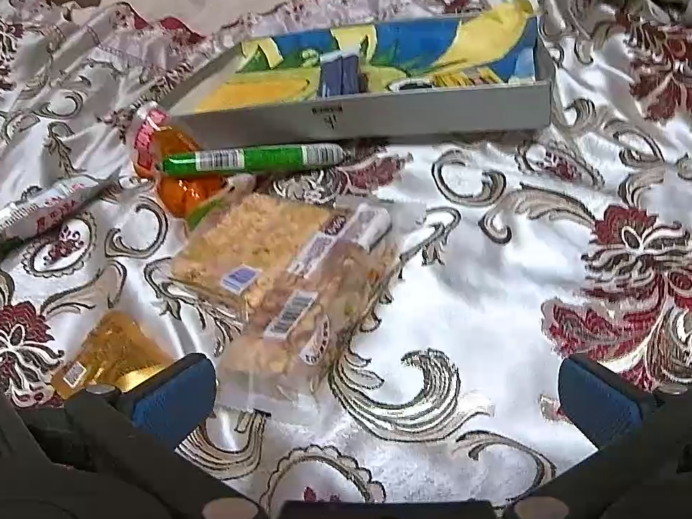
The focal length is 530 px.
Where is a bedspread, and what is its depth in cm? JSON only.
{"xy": [623, 236], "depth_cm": 29.1}
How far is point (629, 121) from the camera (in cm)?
40.2
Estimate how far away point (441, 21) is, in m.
0.573
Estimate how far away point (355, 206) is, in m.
0.311
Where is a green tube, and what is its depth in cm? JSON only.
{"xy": [268, 159], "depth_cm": 38.2}
